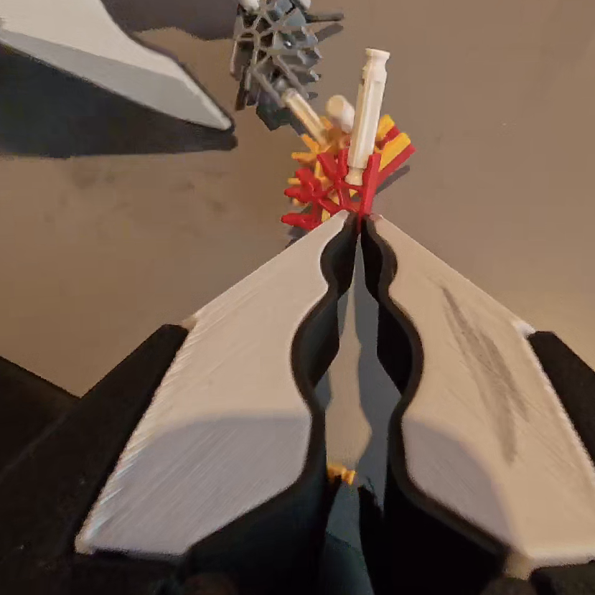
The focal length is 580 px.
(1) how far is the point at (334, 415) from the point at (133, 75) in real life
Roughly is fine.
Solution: 11 centimetres.
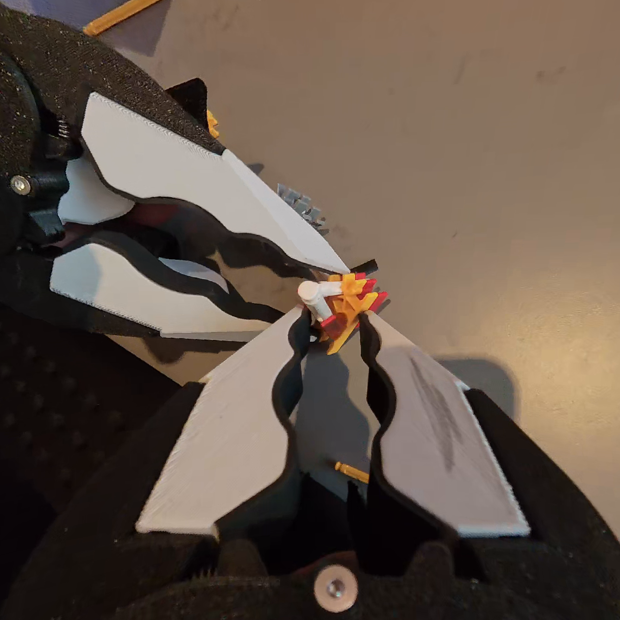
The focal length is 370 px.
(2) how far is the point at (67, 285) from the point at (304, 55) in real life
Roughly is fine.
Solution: 16 centimetres.
